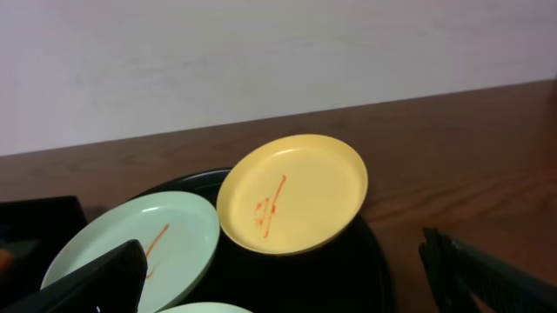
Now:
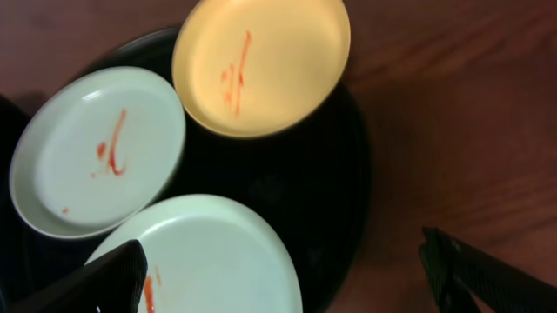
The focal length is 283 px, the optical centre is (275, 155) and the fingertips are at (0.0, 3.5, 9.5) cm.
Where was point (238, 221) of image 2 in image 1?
out of view
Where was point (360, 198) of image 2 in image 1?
out of view
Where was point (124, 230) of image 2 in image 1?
out of view
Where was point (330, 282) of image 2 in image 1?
out of view
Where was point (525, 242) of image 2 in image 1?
out of view
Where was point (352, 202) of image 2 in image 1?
out of view
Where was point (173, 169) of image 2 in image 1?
[198, 276]
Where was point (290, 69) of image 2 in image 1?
[315, 204]
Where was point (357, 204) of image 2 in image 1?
out of view
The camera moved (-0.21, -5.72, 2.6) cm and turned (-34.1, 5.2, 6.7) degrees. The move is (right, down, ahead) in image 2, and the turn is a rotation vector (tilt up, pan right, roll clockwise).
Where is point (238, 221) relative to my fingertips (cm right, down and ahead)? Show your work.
Same point in image 1: out of view, so can't triangulate
Estimated depth ≈ 23.3 cm
Right of the camera = (x - centre x) · depth / focal length = (238 - 275) · 23.3 / 283 = -3.0 cm
Down from the camera = (y - centre y) · depth / focal length = (221 - 155) · 23.3 / 283 = 5.4 cm
Offset = (right, down, depth) - fingertips = (-3.0, 5.4, 23.3) - (0.0, 3.5, 9.5) = (-3.0, 1.9, 13.8) cm
Between the fingers? no
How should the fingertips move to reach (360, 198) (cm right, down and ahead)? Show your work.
Same point in image 1: out of view, so can't triangulate
Estimated depth ≈ 22.3 cm
Right of the camera = (x - centre x) · depth / focal length = (360 - 275) · 22.3 / 283 = 6.7 cm
Down from the camera = (y - centre y) · depth / focal length = (198 - 155) · 22.3 / 283 = 3.4 cm
Offset = (right, down, depth) - fingertips = (6.7, 3.4, 22.3) - (0.0, 3.5, 9.5) = (6.7, -0.1, 12.8) cm
Between the fingers? no
